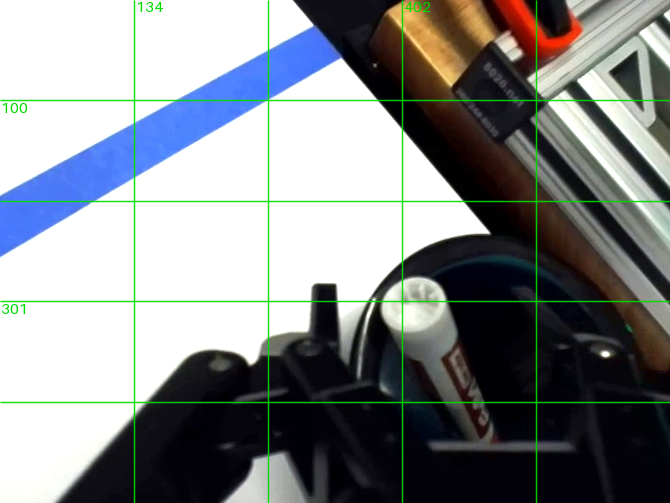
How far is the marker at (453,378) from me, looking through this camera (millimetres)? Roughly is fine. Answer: 177 millimeters
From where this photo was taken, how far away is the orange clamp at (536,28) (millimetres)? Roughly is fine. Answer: 256 millimeters
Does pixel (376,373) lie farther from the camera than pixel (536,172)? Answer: No
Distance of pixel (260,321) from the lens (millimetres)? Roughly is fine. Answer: 253 millimeters
